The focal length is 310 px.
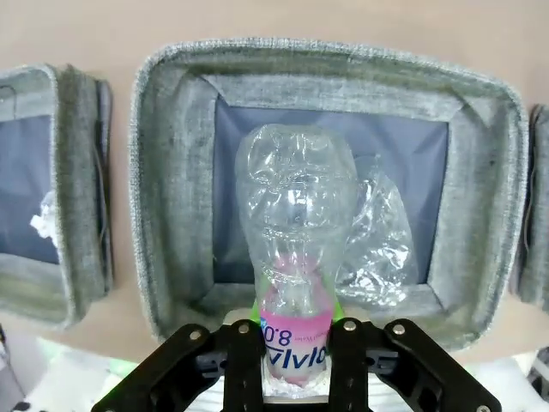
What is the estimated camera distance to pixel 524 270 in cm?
25.8

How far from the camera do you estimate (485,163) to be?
8.93 inches

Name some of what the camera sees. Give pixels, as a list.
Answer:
- bottle (296, 249)

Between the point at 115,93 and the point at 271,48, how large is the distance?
0.169m

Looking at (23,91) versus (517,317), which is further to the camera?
(517,317)

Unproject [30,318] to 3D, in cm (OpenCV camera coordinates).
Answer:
(-22.3, 9.8, 20.7)

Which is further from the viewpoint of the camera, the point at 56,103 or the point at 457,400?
the point at 56,103

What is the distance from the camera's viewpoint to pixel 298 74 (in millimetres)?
229

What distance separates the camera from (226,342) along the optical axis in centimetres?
10.6

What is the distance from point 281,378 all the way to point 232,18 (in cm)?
27.1

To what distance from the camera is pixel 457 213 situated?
25.4 cm

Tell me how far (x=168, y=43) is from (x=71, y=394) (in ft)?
1.710

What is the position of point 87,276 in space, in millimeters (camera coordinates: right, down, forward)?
(-160, 56, 227)

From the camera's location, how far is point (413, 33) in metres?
0.237

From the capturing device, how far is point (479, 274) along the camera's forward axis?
0.232 metres

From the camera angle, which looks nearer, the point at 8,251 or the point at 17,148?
the point at 17,148

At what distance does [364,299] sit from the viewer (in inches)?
10.78

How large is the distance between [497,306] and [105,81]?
40.2 centimetres
